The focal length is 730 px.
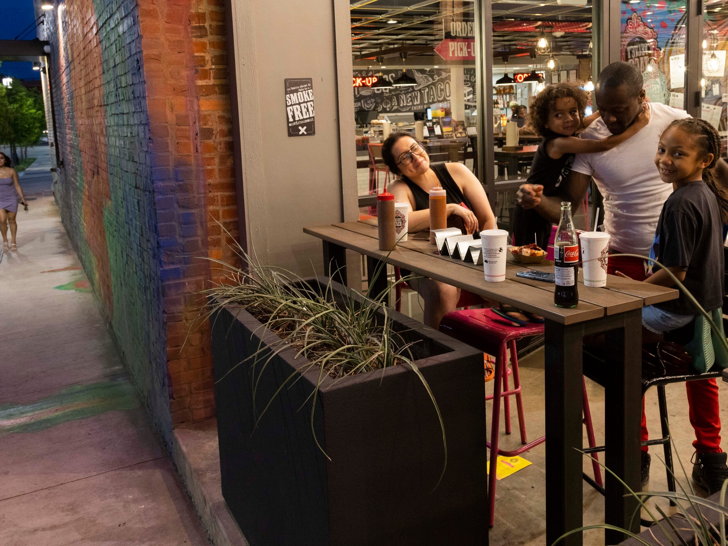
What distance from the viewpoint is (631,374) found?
89.0 inches

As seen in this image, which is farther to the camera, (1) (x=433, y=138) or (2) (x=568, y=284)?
(1) (x=433, y=138)

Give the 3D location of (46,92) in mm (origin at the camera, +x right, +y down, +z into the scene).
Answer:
(-6198, -3533, 14551)

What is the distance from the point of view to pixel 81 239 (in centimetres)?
952

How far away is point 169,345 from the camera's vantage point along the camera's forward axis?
3.84 meters

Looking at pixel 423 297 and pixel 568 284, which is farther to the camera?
pixel 423 297

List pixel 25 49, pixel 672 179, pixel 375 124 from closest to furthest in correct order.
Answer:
pixel 672 179
pixel 375 124
pixel 25 49

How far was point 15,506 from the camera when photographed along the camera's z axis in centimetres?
373

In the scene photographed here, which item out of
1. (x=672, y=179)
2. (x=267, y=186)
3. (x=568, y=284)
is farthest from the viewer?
(x=267, y=186)

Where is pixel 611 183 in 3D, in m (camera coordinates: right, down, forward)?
(1.15, -0.42, 3.36)

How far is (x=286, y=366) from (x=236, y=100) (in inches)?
73.0

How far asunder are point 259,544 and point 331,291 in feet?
3.20

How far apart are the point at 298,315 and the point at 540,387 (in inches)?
87.8

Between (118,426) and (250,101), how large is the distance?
231cm

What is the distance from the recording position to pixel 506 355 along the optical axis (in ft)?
10.1

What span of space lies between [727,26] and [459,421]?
5.42 metres

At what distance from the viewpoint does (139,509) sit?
362 centimetres

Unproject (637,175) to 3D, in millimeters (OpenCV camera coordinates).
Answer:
(1241, -441, 3281)

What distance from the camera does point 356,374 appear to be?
2055 mm

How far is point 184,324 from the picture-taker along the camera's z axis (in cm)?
384

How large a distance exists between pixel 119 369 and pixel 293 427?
3992mm

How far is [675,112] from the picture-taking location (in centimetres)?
336

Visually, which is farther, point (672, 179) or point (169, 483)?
point (169, 483)
